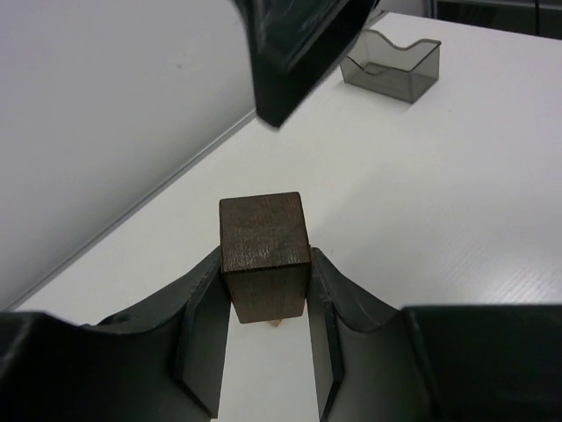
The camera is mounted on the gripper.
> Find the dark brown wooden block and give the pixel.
(263, 255)
